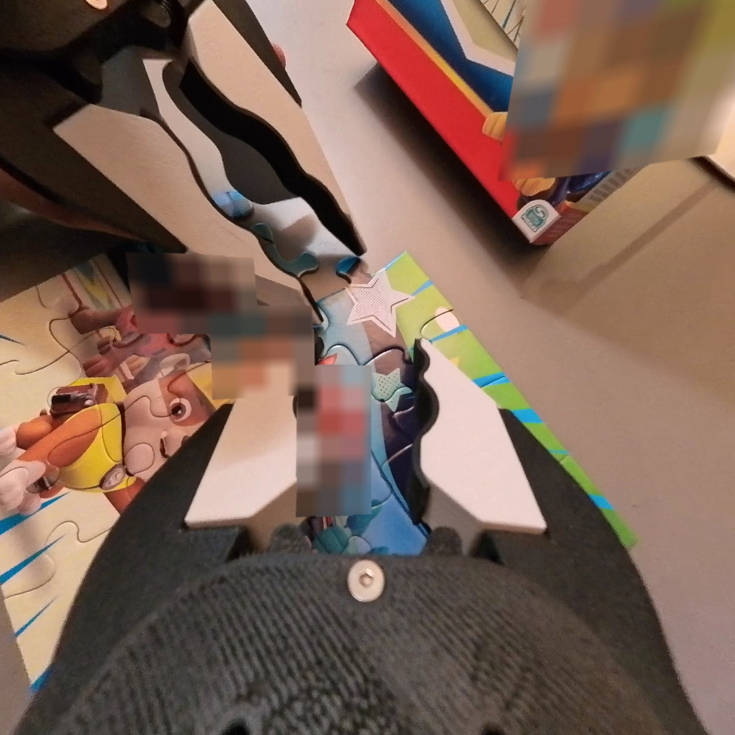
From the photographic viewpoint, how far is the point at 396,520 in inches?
5.37

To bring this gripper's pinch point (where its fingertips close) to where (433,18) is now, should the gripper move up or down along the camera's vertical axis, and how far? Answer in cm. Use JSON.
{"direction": "up", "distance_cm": 16.0}

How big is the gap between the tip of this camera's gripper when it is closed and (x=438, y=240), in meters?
0.074

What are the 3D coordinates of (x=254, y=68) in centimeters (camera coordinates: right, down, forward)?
(-4.2, -11.1, 11.5)

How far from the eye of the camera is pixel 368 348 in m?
0.158

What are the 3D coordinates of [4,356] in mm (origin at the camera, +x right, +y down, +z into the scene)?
(-180, -5, 153)

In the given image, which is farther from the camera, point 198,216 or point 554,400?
point 554,400

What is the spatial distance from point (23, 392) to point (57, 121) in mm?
131

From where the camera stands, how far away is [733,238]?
0.179 meters

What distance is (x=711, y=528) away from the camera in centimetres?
13.8

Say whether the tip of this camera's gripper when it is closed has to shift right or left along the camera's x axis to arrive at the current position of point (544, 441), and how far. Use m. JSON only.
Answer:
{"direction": "right", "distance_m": 0.085}

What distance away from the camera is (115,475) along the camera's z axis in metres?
0.139

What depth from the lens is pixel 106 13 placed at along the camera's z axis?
0.280 ft

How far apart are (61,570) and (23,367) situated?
9.7 cm

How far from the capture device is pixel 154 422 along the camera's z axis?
146 mm

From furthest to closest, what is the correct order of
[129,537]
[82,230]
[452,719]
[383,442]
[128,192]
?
[82,230]
[383,442]
[128,192]
[129,537]
[452,719]

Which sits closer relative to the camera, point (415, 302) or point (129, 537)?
point (129, 537)

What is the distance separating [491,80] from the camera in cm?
14.4

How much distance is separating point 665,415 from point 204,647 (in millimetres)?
201

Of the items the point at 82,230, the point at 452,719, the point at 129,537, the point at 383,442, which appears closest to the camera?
the point at 452,719

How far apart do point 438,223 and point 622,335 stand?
0.116m

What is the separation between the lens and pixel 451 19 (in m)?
0.149

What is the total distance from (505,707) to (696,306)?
0.721 ft

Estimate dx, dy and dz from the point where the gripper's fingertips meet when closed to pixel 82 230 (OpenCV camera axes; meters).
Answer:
(-0.160, -0.062, 0.020)

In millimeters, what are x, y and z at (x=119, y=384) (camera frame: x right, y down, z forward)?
(-121, 8, 150)

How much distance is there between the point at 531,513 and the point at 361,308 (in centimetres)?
12.3

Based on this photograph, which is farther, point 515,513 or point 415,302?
point 415,302
